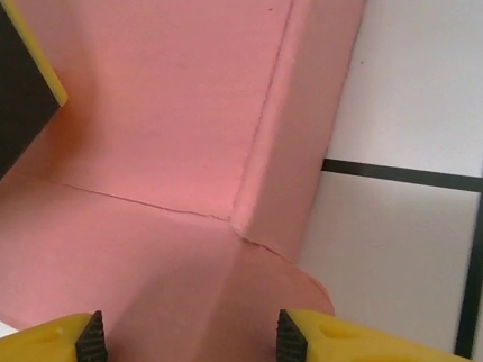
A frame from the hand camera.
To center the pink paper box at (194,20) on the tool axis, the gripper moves 2 mm to the right and 55 mm up.
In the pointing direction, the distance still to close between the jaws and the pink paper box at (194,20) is 58 mm.
